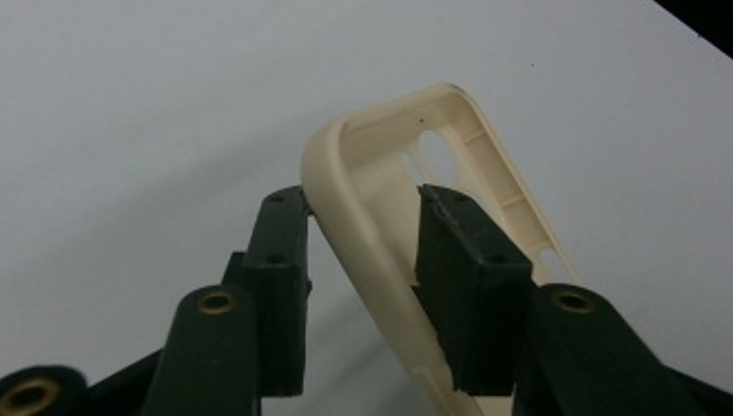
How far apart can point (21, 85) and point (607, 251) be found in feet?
0.989

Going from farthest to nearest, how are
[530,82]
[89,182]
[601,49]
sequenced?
[601,49], [530,82], [89,182]

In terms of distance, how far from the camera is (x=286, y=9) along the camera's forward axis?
0.934ft

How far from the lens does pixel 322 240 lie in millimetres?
219

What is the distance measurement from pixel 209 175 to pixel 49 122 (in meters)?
0.078

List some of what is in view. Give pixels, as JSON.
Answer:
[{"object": "side wall", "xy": [362, 246]}]

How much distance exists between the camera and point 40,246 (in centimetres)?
18.3

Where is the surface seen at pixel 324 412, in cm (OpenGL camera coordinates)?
(-1.7, -7.8, -18.5)

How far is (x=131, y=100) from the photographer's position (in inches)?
8.92

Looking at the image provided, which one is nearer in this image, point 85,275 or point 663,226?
point 85,275

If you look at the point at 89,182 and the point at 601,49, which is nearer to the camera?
the point at 89,182

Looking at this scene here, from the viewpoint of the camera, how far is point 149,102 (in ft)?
0.749

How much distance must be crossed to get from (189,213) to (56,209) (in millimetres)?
55

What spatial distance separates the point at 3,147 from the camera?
198 millimetres

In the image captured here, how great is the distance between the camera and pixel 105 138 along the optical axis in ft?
0.699

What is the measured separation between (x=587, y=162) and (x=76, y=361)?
27.2 cm

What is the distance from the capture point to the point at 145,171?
21.1cm

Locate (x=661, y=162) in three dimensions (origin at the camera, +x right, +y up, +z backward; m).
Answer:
(0.173, 0.027, -0.298)
